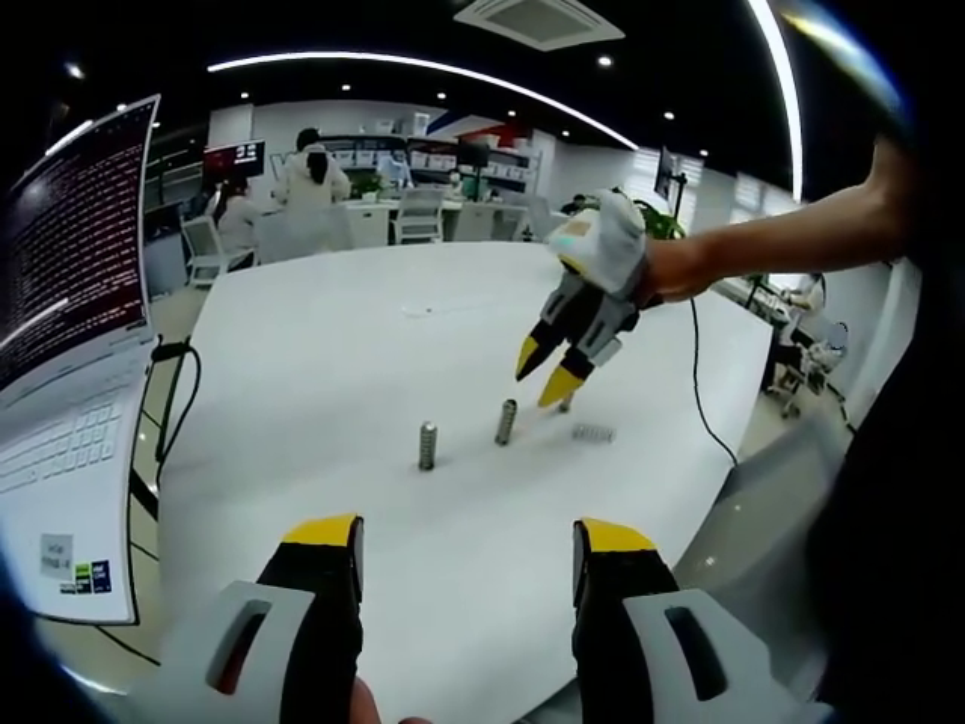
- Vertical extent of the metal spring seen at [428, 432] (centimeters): 5.8
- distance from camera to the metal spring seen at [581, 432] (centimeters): 38.3
